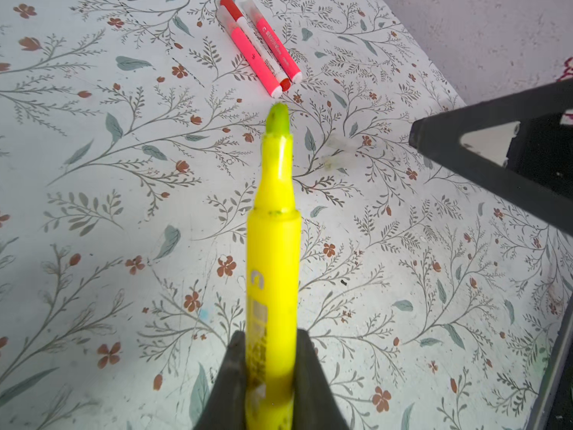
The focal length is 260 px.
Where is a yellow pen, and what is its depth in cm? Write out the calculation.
Pixel: (274, 217)
Edges: (246, 266), (298, 267)
Size in the image = √((298 − 246)² + (267 − 266)²) = 52 px
True size ≈ 1.4 cm
Depth = focal length × true size / size in the image = 260 × 1.4 / 52 = 7.0 cm
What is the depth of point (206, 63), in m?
0.296
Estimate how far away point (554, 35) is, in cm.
41.5
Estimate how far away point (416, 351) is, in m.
0.248
